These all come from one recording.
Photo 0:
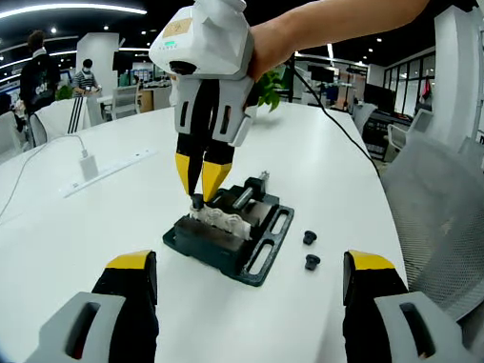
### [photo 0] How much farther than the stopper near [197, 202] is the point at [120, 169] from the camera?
19.8 cm

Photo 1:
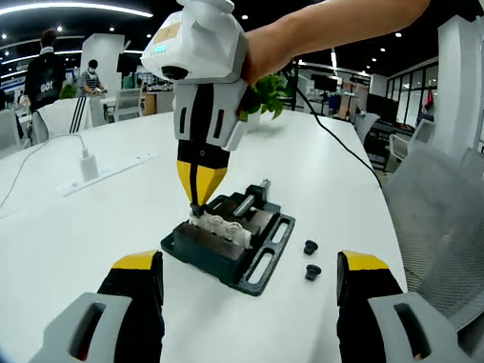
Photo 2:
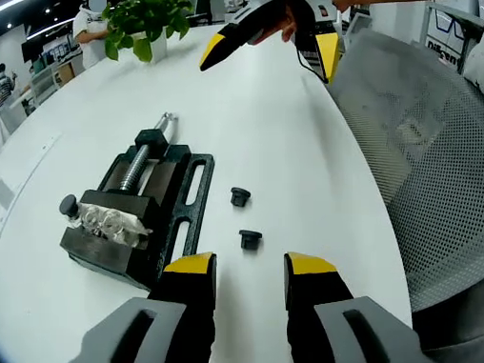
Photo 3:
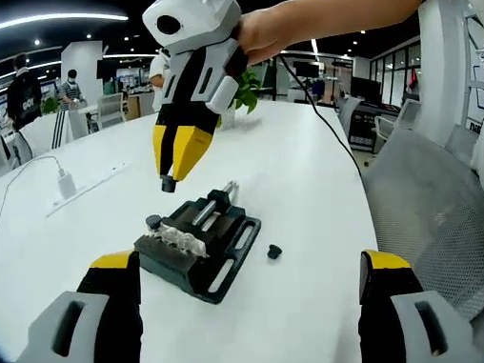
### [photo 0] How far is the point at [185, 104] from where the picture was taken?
18.9 cm

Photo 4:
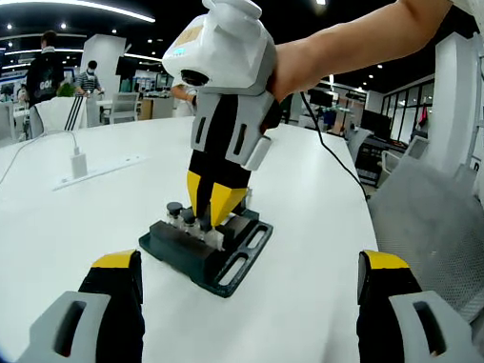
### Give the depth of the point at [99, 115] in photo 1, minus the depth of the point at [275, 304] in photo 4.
72.1 cm

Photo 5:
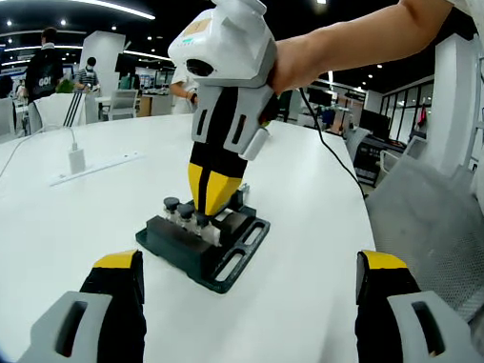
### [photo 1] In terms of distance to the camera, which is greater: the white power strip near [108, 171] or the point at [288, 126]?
the point at [288, 126]

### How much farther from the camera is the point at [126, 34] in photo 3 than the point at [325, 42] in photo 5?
373.6 cm

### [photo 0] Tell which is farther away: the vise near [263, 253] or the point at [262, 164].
the point at [262, 164]

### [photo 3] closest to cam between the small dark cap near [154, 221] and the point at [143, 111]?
the small dark cap near [154, 221]

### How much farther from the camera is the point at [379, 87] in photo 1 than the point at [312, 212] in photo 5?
471.7 cm

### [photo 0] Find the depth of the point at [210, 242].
19.5 cm

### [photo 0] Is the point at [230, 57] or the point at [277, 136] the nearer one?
the point at [230, 57]

